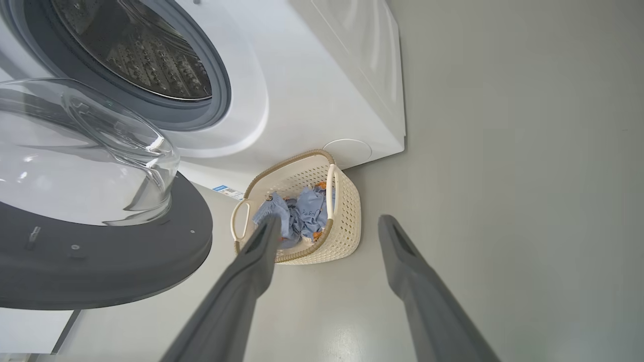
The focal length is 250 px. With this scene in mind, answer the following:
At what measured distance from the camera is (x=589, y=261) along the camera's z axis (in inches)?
11.46

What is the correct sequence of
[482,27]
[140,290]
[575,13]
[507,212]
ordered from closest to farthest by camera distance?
[140,290], [507,212], [575,13], [482,27]

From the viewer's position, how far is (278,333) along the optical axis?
0.546 meters

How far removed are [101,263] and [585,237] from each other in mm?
579

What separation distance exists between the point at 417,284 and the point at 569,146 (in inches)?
17.54

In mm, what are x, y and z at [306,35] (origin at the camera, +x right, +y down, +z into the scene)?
(-18, -179, 301)

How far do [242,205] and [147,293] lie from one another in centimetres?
32.5

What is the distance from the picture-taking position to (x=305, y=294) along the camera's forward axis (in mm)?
544

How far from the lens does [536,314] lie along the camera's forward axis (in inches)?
11.93

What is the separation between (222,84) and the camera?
403 mm

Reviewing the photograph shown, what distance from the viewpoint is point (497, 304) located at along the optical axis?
1.092 ft

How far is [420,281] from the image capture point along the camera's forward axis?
70 millimetres

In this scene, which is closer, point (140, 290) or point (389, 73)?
point (140, 290)

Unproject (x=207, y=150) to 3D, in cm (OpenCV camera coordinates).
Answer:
(-26.9, -7.5, 58.5)

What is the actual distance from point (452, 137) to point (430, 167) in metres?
0.072

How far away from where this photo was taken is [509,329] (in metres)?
0.313

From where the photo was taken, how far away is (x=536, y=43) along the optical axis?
0.441 meters

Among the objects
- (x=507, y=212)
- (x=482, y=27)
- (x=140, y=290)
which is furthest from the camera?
(x=482, y=27)

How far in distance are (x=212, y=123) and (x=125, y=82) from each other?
208 millimetres

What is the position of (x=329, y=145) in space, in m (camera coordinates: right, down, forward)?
(0.015, -0.075, 0.506)

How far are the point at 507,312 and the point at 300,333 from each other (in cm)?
37.3

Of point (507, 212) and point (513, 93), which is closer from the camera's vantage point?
point (507, 212)
